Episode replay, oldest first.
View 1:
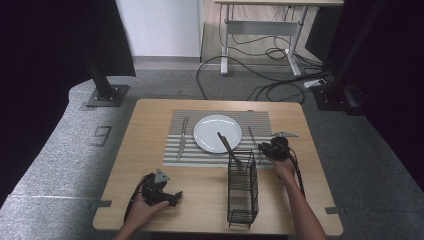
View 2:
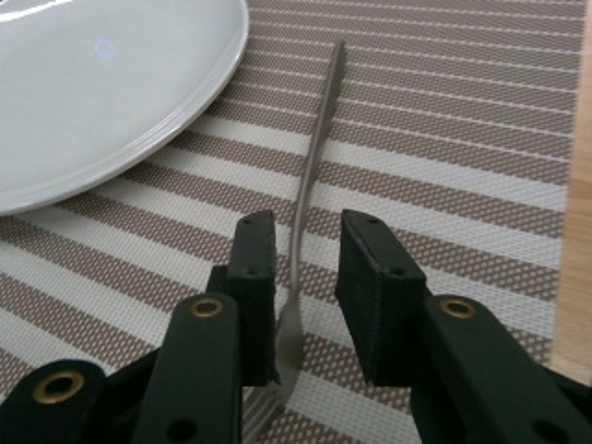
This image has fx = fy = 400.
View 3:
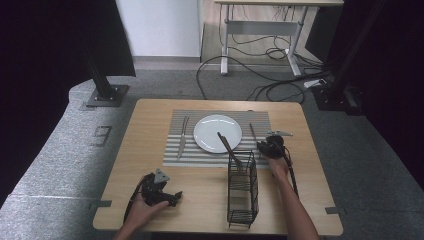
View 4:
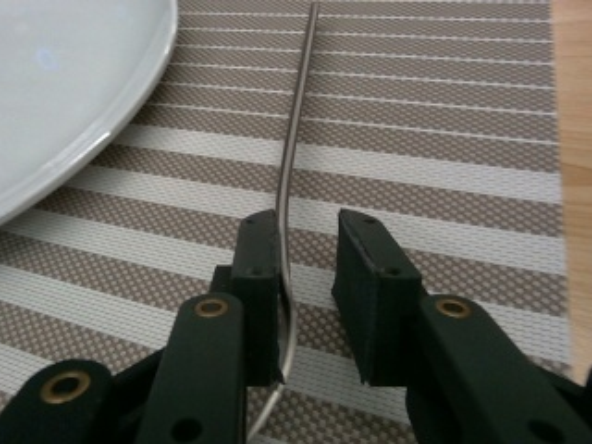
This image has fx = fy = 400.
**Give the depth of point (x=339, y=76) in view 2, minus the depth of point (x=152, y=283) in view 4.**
68mm

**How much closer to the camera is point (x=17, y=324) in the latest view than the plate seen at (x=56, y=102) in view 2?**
86mm

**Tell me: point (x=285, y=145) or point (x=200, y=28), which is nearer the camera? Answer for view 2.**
point (x=285, y=145)

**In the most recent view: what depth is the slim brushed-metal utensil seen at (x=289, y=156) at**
approximately 136mm

